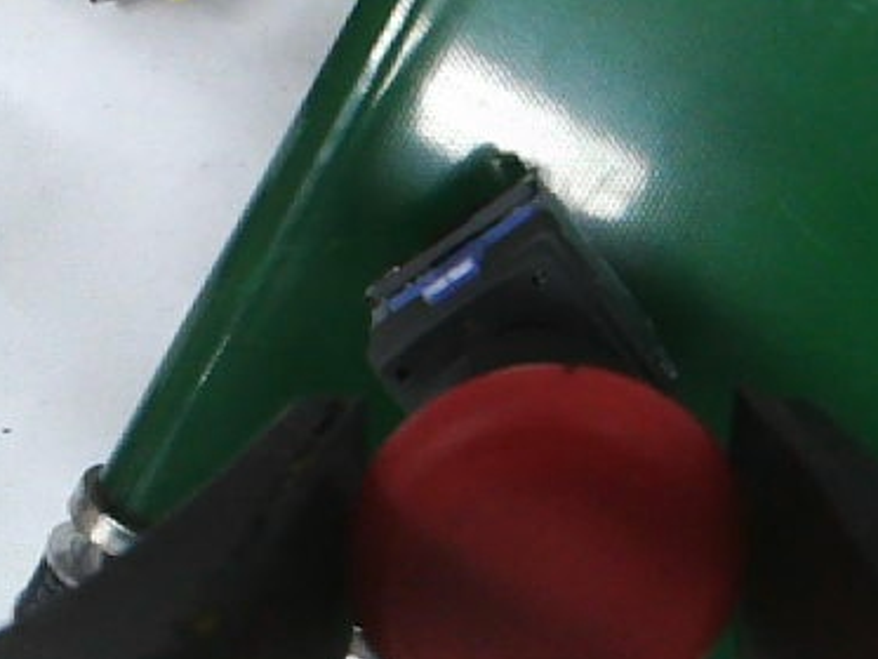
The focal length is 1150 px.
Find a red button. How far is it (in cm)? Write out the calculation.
Position in the image: (547, 542)
Endpoints: (354, 550), (742, 550)
Span in the image = 742 - 354 = 388 px
True span ≈ 3.8 cm
Distance = focal length × true span / span in the image = 1150 × 3.8 / 388 = 11.3 cm
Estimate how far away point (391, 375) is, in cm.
15.2
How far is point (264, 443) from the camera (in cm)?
10.9
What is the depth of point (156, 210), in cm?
24.6
